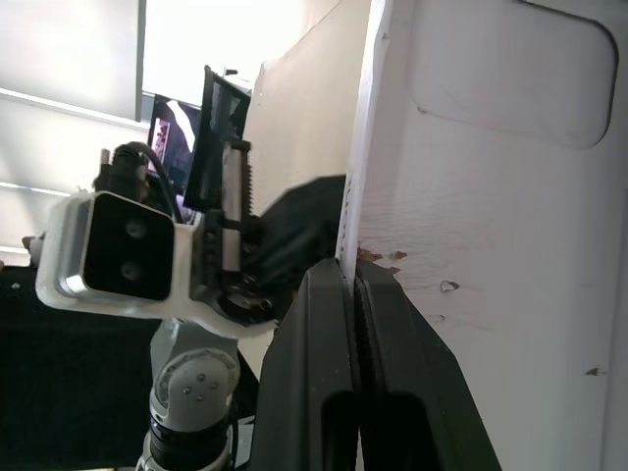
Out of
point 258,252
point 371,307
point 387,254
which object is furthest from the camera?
point 258,252

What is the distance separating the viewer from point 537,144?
0.428 feet

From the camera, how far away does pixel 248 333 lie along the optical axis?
18.6 cm

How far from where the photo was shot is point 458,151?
0.12m

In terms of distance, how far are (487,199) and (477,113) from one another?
0.03 m

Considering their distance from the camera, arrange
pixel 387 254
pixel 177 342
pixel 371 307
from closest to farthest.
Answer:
pixel 371 307 → pixel 387 254 → pixel 177 342

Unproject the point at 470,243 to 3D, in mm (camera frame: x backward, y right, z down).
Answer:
(-122, 51, 3)

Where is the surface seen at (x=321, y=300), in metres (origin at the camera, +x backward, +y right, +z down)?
(-0.071, 0.002, 0.012)

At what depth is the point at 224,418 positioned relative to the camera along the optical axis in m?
0.28

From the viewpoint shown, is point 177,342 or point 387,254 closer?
point 387,254

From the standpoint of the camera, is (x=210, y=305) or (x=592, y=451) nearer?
(x=592, y=451)

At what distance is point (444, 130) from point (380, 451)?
9.4 cm

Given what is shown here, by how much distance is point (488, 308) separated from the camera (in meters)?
0.12

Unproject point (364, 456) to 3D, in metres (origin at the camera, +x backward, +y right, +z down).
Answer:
(-0.062, 0.009, 0.036)

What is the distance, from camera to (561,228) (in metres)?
0.14

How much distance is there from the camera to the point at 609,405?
133mm

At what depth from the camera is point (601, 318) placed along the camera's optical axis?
0.14 m

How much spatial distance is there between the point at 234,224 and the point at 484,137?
0.360 ft

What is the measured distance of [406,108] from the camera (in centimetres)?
11.8

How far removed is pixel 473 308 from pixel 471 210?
0.03 metres
